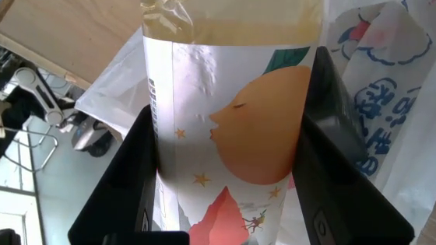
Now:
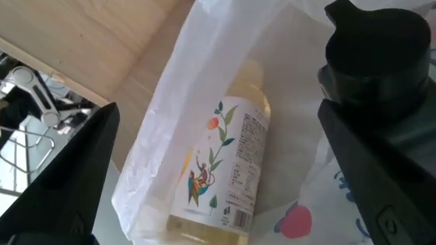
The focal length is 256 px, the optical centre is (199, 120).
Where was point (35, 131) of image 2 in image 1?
[37, 130]
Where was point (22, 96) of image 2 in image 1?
[23, 97]
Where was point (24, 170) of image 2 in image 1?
[29, 169]
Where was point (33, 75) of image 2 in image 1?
[35, 75]
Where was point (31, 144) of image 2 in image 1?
[34, 143]
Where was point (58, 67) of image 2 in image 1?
[70, 68]
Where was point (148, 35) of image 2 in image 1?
hidden
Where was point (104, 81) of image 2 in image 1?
hidden
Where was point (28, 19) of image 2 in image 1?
[43, 27]
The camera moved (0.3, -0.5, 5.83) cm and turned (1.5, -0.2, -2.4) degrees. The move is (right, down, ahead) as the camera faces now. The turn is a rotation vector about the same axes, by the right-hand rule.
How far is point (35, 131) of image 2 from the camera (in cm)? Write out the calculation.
In image 1: (37, 130)
Lens distortion: small
With the camera's turn undone = (37, 130) rotated by (-1.5, 0.2, 2.4) degrees = (38, 130)
Shift in x = 38 - 35 = 3 px, too small to triangulate
Depth ~ 304.9 cm
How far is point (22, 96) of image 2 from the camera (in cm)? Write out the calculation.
In image 1: (23, 97)
Lens distortion: small
With the camera's turn undone = (23, 97) rotated by (-1.5, 0.2, 2.4) degrees = (26, 96)
Shift in x = 26 - 22 = 4 px, too small to triangulate
Depth ~ 227.1 cm
